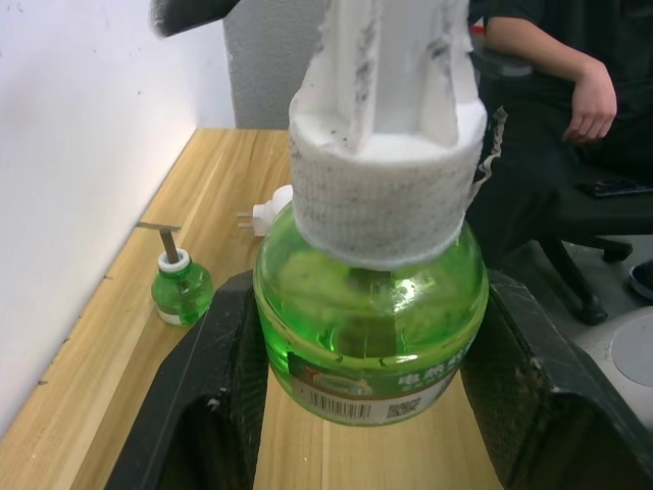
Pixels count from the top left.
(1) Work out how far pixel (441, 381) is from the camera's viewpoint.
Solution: 70 millimeters.
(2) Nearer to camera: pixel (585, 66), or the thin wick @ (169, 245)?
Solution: The thin wick @ (169, 245).
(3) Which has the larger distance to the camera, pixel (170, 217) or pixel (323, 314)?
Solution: Pixel (170, 217).
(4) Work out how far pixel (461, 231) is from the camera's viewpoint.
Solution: 66 millimeters.
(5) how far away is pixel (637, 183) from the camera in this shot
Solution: 864 millimeters.
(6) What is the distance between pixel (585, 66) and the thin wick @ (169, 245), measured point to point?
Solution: 882 millimeters.
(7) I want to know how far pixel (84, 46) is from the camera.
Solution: 307 millimeters.
